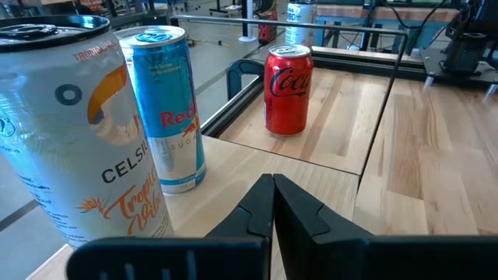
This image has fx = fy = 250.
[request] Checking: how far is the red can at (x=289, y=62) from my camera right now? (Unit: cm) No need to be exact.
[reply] 32 centimetres
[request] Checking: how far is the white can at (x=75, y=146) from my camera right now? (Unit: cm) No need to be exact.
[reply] 12 centimetres
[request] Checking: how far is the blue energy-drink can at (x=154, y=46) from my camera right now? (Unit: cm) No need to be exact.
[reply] 16 centimetres
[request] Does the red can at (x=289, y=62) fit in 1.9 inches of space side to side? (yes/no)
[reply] no
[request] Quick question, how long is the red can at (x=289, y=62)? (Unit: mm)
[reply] 127 millimetres
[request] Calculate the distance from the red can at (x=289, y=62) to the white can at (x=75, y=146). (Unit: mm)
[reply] 264 millimetres
